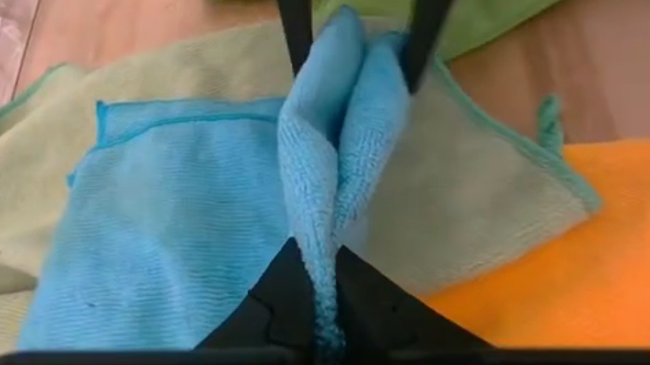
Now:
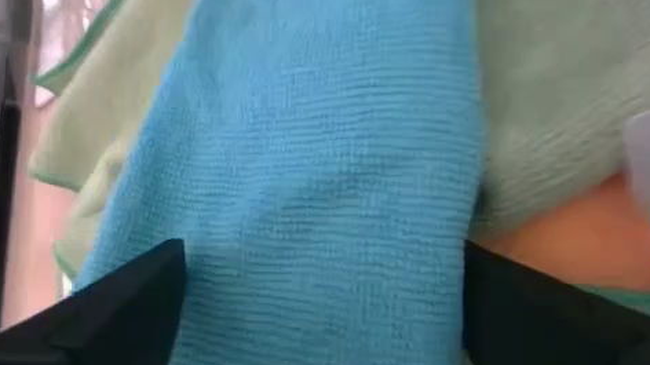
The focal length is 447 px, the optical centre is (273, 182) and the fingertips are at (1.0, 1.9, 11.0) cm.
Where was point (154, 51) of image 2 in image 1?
[44, 165]
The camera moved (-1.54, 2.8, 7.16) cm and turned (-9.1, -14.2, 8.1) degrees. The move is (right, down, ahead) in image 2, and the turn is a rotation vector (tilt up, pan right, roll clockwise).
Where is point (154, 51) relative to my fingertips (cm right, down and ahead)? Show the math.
In image 1: (44, 165)
Lens distortion: small
Without the rotation = (44, 165) rotated by (9.1, 14.2, -8.1) degrees = (163, 120)
Parallax in y = 120 - 51 = 69 px
Pixels from centre = 120 - 182 = -62 px
Depth = (focal length · move down - pixels from centre · move ahead) / parallax = (447 · 2.8 - (-62) · 7.16) / 69 = (1251.6 - (-443.92)) / 69 = 1695.52 / 69 = 24.6 cm
Right of the camera = (x - centre x) · depth / focal length = (154 - 273) · 24.6 / 447 = -6.5 cm
Down from the camera = (y - centre y) · depth / focal length = (51 - 182) · 24.6 / 447 = -7.2 cm
Offset = (right, down, depth) - fingertips = (-6.5, -7.2, 24.6) - (1.0, 1.9, 11.0) = (-7.5, -9.1, 13.6) cm
If I closed now, would that point be between the fingertips? no
